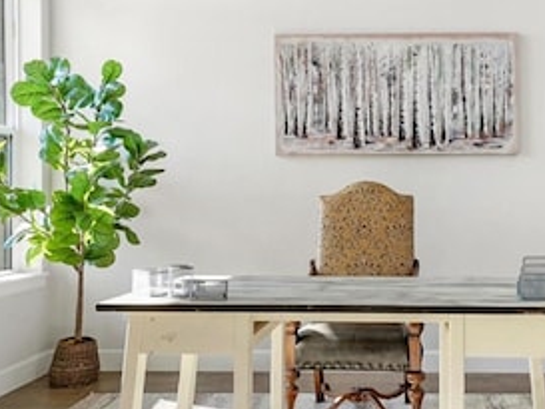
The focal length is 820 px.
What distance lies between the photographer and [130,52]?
4.94 meters

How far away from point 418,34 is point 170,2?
4.84 feet

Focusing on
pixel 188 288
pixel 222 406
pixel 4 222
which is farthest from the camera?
pixel 4 222

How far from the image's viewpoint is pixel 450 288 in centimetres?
276

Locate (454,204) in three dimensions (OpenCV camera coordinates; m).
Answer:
(1.06, 0.00, 4.67)

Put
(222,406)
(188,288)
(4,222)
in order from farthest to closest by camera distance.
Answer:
1. (4,222)
2. (222,406)
3. (188,288)

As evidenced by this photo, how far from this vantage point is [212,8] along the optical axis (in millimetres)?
4848

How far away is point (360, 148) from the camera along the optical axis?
4693 mm

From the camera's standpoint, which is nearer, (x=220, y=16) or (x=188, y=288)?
(x=188, y=288)

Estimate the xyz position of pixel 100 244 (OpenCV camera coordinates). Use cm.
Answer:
(-88, 20, 439)

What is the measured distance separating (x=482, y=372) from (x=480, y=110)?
1.51 meters

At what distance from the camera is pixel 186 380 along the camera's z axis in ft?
10.6

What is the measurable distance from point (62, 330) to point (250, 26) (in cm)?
211

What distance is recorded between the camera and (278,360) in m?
3.34

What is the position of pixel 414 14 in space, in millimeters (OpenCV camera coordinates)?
(829, -1112, 4674)

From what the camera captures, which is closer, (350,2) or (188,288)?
(188,288)

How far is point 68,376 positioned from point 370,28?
8.32 feet

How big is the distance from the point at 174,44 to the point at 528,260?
2.97 meters

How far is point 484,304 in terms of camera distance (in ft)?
7.79

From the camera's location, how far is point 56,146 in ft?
14.4

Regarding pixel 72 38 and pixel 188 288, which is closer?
pixel 188 288

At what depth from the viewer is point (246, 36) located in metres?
4.82

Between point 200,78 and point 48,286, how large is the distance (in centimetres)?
151
